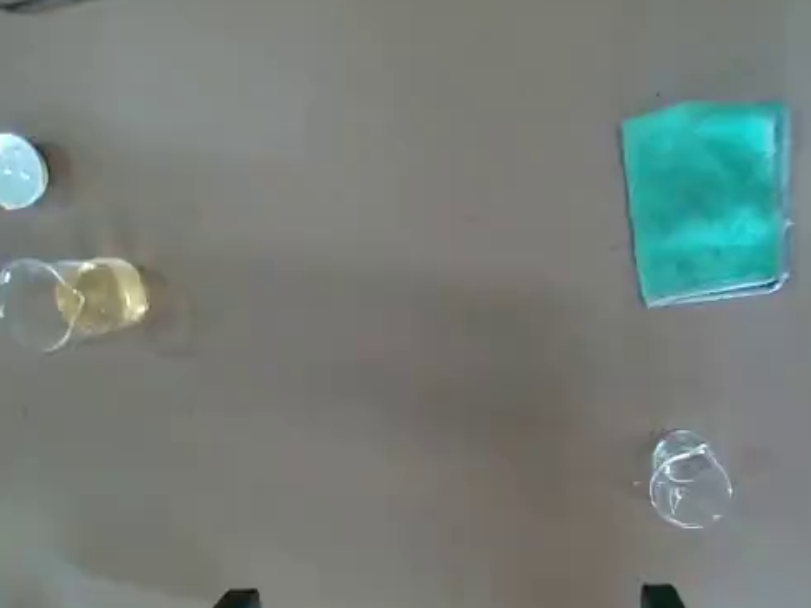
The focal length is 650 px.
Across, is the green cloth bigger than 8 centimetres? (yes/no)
yes
